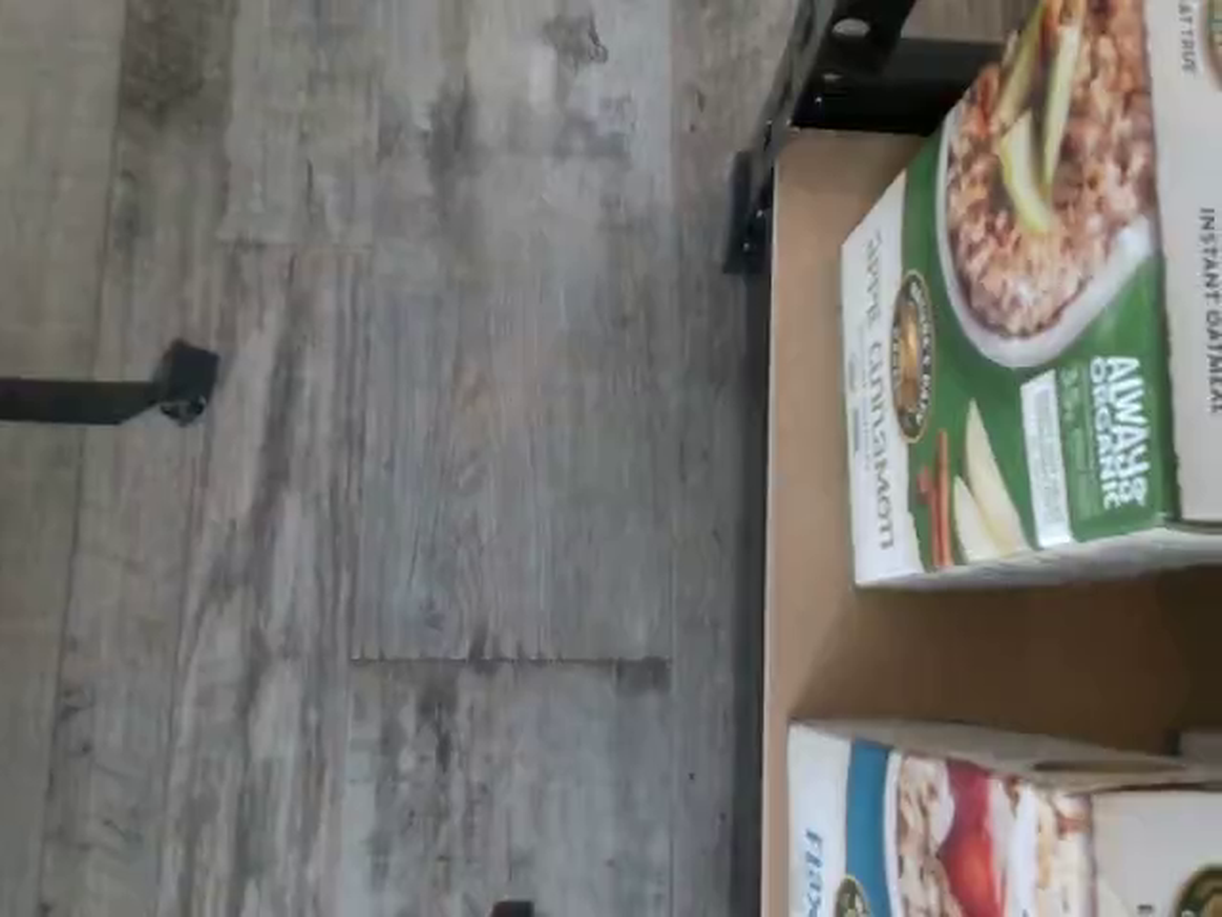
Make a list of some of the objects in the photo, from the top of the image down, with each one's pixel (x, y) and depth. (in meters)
1. black metal shelf frame: [848, 65]; 0.397 m
2. green oatmeal box: [1032, 312]; 0.258 m
3. brown cardboard box: [1123, 665]; 0.407 m
4. blue and white oatmeal box: [888, 820]; 0.289 m

